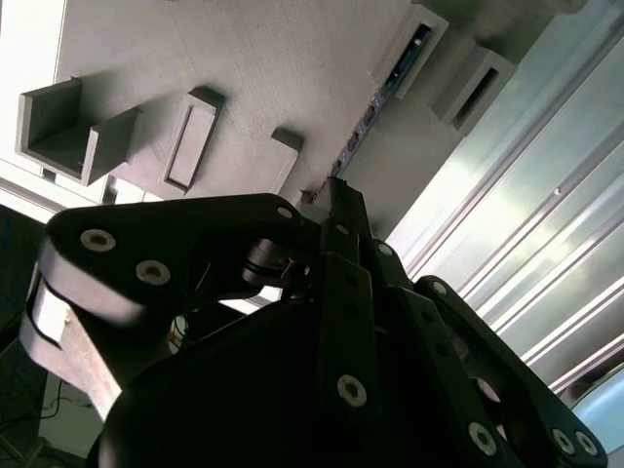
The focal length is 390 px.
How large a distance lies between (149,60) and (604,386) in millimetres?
335

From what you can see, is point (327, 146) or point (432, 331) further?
point (327, 146)

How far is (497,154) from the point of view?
21.3cm

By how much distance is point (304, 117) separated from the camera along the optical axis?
0.672 ft

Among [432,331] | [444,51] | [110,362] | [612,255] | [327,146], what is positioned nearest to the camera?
[110,362]

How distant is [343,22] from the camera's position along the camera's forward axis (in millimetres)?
180

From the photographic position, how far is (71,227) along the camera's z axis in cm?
7.6

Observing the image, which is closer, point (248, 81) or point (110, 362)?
point (110, 362)

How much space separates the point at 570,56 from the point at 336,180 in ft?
0.43

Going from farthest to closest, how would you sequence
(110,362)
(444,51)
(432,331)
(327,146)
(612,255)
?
(612,255) > (327,146) > (444,51) > (432,331) > (110,362)

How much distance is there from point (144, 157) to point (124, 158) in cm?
1.2

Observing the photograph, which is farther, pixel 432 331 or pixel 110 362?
pixel 432 331

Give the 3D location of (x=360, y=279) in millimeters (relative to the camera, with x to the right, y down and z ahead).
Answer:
(13, 12, 99)

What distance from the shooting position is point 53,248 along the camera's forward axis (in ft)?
0.23

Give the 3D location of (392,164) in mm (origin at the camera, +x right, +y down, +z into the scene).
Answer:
(45, -37, 214)

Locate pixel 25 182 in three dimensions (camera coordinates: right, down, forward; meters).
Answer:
(-0.188, -0.032, 0.251)

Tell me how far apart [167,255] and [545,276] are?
0.25 metres

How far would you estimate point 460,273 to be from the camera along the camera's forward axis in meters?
0.26

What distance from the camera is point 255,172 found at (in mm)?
217

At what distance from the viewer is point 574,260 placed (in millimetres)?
243

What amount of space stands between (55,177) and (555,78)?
299mm

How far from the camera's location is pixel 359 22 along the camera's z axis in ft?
0.59

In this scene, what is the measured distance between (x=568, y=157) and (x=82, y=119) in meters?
0.27
